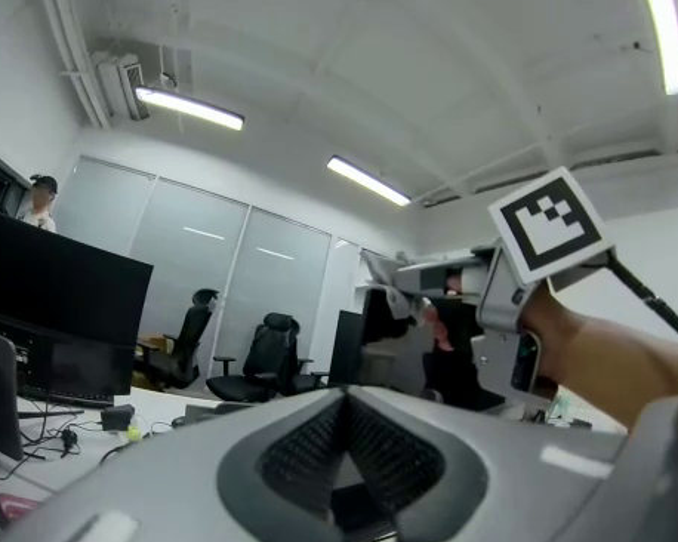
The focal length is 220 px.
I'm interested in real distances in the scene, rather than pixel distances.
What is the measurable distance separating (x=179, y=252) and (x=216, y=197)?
0.778 metres

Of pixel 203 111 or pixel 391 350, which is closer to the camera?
pixel 391 350

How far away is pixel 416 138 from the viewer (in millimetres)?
2636

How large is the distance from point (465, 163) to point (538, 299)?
3574mm

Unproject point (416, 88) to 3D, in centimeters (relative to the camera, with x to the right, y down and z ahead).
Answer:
(82.8, -196.2, 194.6)

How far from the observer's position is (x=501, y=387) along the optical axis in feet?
0.457

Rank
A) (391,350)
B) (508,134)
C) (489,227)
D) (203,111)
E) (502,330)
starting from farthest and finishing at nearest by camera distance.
1. (489,227)
2. (508,134)
3. (203,111)
4. (391,350)
5. (502,330)

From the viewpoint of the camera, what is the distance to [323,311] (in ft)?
9.530

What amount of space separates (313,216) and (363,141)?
130.4cm

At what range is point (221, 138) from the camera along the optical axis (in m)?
2.478

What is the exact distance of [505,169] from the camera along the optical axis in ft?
8.706

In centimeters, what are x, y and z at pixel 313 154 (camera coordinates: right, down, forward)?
(-37.9, -172.7, 309.7)

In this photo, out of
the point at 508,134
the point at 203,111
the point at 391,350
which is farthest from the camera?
the point at 508,134

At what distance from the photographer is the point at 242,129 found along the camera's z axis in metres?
2.614

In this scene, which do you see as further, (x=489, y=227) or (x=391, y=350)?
(x=489, y=227)

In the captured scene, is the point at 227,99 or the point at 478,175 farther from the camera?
the point at 478,175

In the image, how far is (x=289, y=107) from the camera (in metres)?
2.502

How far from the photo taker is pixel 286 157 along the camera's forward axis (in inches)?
113.96

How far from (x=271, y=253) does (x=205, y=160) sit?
1.459 m

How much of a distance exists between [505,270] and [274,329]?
224.0 cm

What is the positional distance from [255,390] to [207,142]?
2.910m

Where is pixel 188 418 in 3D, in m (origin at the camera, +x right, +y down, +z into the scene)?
(-0.240, 0.233, 0.273)

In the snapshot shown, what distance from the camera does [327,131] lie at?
2830 millimetres
